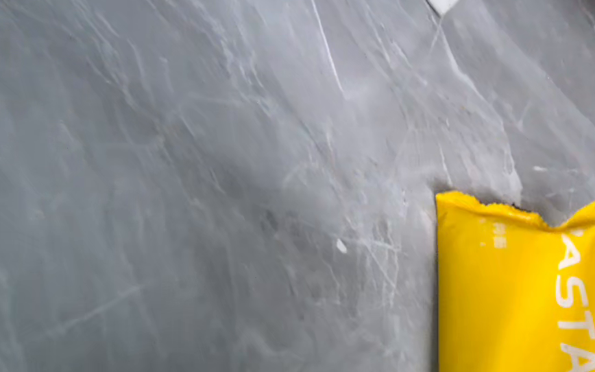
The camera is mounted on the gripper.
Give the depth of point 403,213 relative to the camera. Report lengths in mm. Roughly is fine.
205
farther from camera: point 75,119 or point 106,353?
point 75,119
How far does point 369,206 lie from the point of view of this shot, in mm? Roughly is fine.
199
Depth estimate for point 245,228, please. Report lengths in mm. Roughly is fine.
177
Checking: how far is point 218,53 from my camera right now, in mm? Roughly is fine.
199
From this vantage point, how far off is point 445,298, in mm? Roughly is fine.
186
